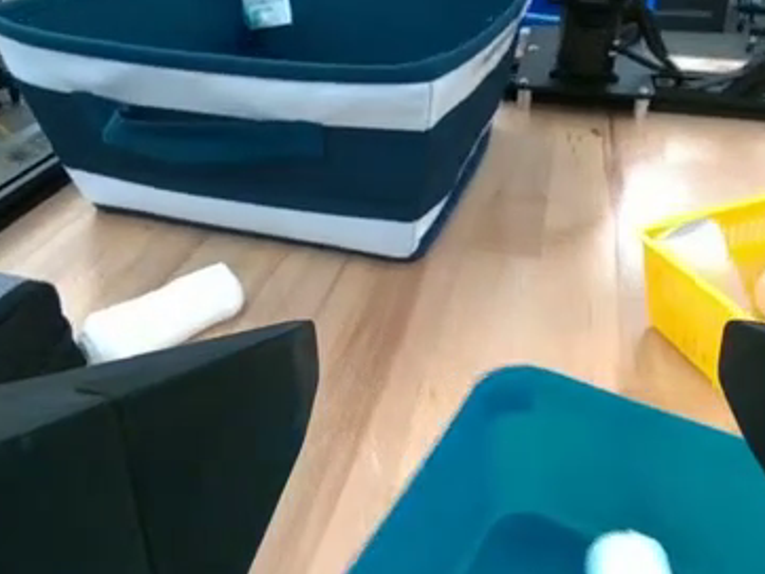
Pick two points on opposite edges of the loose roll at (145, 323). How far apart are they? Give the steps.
Real size ≈ 7.9 cm
Edges: (84, 349), (240, 285)
Size in the image = sqrt((240 - 84)^2 + (349 - 285)^2) = 169 px
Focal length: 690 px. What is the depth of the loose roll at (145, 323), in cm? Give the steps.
Distance from the camera = focal length * real size / size in the image = 690 * 7.9 / 169 = 32.3 cm
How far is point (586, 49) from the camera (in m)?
0.619
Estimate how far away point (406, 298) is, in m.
0.384
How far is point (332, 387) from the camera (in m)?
0.324
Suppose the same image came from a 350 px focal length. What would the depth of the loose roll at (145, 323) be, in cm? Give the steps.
Distance from the camera = focal length * real size / size in the image = 350 * 7.9 / 169 = 16.4 cm
